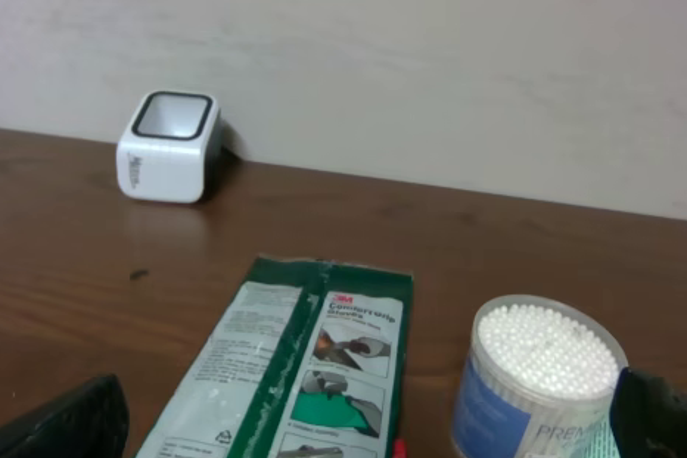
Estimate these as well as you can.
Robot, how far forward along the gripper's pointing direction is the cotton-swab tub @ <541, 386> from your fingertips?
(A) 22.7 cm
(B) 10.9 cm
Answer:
B
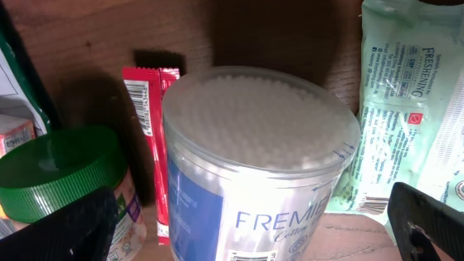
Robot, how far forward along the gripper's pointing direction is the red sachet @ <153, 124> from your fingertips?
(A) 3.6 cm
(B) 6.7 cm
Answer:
B
